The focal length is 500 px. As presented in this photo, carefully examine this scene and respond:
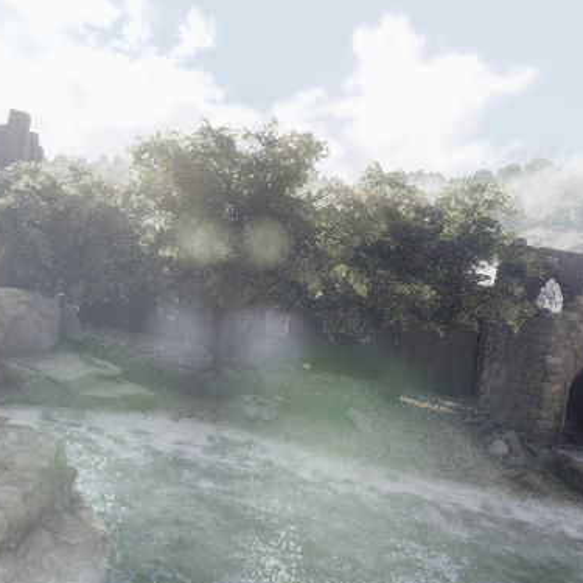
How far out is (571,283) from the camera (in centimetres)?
3029

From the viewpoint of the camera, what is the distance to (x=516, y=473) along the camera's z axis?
831 inches

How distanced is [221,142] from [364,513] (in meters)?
16.8

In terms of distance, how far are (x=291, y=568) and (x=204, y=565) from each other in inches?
86.5

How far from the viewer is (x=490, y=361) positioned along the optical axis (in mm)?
29454

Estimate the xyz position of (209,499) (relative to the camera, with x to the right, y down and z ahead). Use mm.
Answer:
(-2516, 6162, 14624)

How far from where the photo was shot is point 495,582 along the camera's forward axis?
46.9 feet

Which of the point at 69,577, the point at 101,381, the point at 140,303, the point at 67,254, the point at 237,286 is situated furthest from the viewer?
the point at 140,303

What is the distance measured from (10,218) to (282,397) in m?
14.5

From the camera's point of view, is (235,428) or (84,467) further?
(235,428)

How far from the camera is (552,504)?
2013cm

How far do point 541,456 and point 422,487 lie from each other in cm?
791

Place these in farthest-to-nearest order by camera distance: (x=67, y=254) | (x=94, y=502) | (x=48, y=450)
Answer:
(x=67, y=254), (x=94, y=502), (x=48, y=450)

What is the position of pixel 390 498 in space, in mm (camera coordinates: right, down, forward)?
(3178, 6888, 17284)

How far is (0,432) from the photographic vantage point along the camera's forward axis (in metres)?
8.60

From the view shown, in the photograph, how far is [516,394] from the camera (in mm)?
26432

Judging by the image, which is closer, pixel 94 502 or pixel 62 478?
pixel 62 478

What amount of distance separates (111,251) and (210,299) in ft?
19.5

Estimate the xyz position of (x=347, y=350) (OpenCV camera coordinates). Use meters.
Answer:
(3.83, 4.32, 37.38)

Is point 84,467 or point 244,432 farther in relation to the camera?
point 244,432

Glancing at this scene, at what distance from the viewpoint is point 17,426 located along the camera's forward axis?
349 inches

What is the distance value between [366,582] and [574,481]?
13.5 metres

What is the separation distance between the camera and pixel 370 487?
57.5ft
